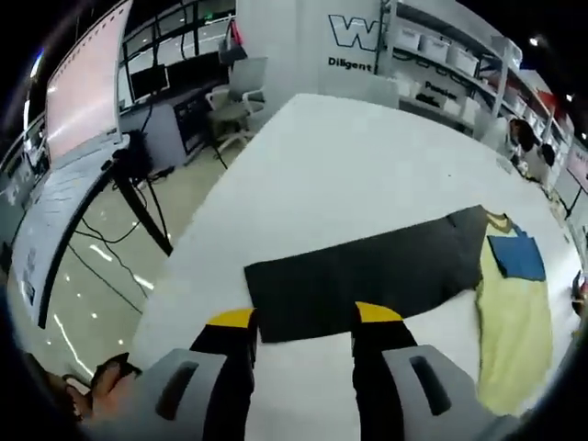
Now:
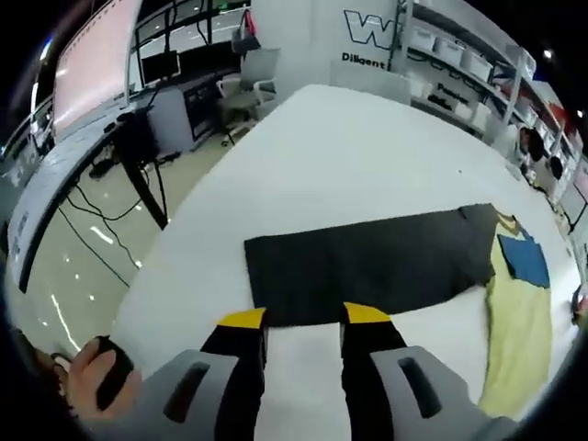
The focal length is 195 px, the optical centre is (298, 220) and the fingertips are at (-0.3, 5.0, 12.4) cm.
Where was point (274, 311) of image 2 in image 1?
[274, 328]
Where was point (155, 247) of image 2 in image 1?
[164, 275]
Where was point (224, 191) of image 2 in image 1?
[222, 217]
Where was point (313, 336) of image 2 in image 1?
[311, 348]
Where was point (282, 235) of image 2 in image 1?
[280, 259]
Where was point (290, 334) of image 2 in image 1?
[290, 348]
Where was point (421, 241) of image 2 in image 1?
[412, 252]
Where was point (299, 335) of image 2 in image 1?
[297, 349]
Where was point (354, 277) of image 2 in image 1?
[348, 293]
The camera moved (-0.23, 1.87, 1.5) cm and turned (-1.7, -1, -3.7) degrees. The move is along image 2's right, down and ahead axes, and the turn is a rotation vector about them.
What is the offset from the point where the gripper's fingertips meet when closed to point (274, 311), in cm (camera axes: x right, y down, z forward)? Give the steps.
Same point in image 1: (274, 328)
Lens distortion: too large to triangulate
Estimated depth ≈ 14.8 cm
Right of the camera ≈ -2.0 cm
Down from the camera ≈ 7.5 cm
From the fingertips = (right, down, depth) − fingertips = (-2.0, 7.5, 14.8) − (-0.3, 5.0, 12.4) = (-1.7, 2.5, 2.4) cm
If I closed now, would that point be between the fingertips? no
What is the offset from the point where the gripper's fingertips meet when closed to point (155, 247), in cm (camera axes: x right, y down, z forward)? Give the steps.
Same point in image 1: (164, 275)
Lens distortion: too large to triangulate
Estimated depth ≈ 17.7 cm
Right of the camera ≈ -16.3 cm
Down from the camera ≈ 3.1 cm
From the fingertips = (right, down, depth) − fingertips = (-16.3, 3.1, 17.7) − (-0.3, 5.0, 12.4) = (-16.0, -1.9, 5.3) cm
If I closed now, would that point be between the fingertips? no
